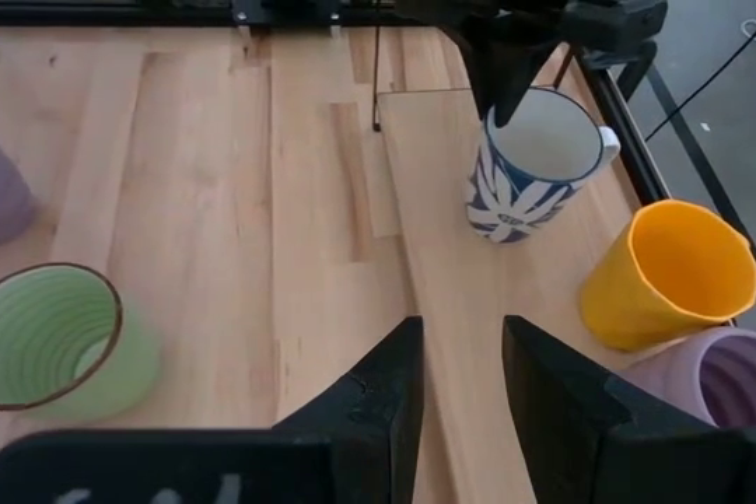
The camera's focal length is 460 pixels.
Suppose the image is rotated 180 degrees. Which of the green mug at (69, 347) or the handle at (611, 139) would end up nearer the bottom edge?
The handle
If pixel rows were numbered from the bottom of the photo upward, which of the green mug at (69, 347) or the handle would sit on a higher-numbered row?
The handle
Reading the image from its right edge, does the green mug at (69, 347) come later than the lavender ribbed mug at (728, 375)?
Yes
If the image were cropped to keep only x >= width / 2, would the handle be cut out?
No
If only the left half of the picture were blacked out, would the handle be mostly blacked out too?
No
